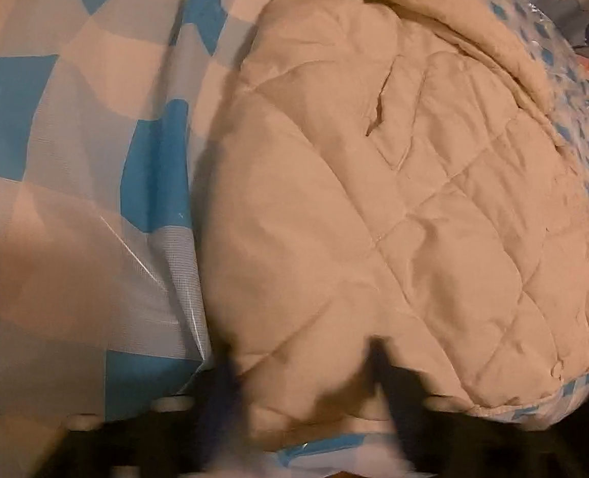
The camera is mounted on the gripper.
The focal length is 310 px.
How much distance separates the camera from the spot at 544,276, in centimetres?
Roughly 20.1 cm.
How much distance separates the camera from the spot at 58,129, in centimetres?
Roughly 10.4 cm.
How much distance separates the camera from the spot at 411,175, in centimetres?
Roughly 17.3 cm.
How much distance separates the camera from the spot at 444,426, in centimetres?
Roughly 6.2 cm.
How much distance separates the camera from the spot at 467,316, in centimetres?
Roughly 15.4 cm.
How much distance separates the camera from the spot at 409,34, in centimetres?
Roughly 24.2 cm.
